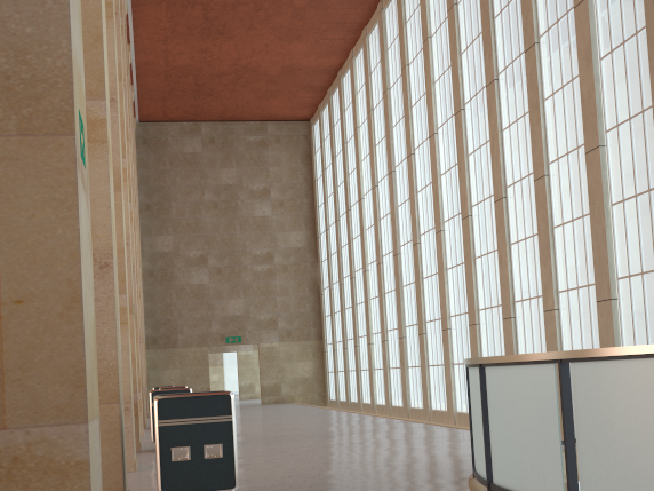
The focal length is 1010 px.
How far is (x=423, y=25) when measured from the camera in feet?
122

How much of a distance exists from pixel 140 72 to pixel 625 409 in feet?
150

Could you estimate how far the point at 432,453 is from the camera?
19.4 m

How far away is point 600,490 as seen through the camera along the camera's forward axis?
377 inches

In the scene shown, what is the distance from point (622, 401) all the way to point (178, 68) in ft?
147

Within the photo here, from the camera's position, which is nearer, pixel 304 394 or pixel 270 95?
pixel 270 95

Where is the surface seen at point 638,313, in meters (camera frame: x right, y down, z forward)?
(6.74, 1.45, 21.52)

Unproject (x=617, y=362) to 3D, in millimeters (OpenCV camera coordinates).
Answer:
(2744, 1098, 9365)

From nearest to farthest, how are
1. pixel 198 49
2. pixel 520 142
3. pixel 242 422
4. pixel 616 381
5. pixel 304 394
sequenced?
pixel 616 381
pixel 520 142
pixel 242 422
pixel 198 49
pixel 304 394

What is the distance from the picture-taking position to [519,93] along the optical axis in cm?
2821

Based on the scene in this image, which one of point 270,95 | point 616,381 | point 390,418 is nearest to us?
point 616,381

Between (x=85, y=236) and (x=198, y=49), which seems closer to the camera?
(x=85, y=236)

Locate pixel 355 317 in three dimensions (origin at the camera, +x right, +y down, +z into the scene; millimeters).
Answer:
(1444, 3699, 51723)

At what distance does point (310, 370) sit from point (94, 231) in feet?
159

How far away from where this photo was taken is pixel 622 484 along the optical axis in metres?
9.28

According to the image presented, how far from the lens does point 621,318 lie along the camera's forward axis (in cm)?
2230

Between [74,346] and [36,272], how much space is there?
1.92 ft

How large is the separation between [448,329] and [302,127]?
30420mm

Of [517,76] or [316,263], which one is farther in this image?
[316,263]

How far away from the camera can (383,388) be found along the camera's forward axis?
46.4m

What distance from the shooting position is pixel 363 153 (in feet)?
161

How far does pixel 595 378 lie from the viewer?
31.7ft

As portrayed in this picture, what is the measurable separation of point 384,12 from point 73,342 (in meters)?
38.0
